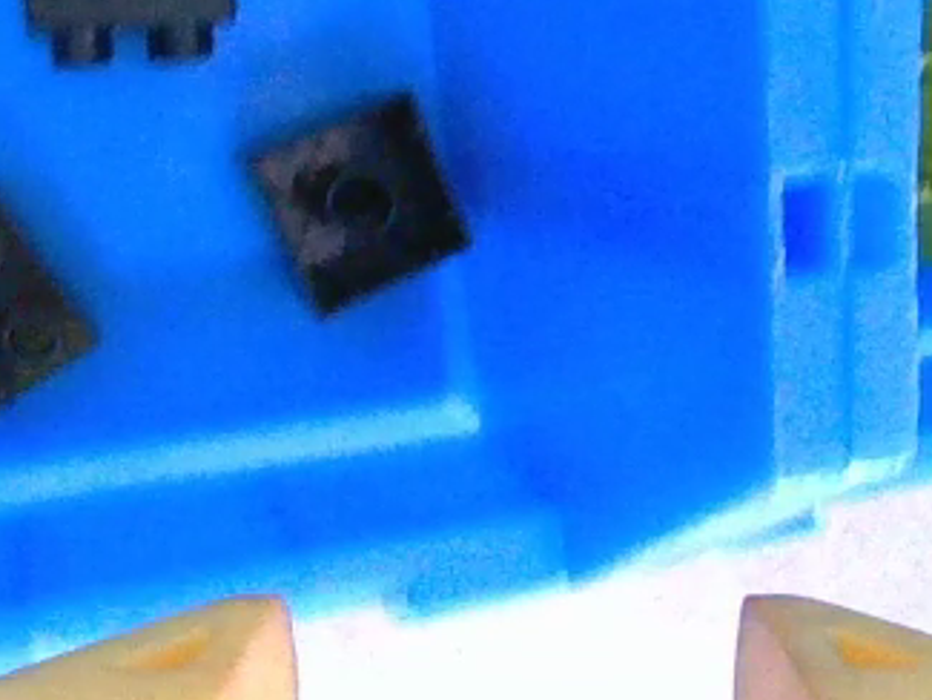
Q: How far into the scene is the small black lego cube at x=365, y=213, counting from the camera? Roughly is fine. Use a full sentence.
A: The small black lego cube at x=365, y=213 sits 20 centimeters from the camera.
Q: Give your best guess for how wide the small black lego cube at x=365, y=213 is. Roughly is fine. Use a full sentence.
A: A grasp on the small black lego cube at x=365, y=213 requires a jaw opening of about 3 centimeters.
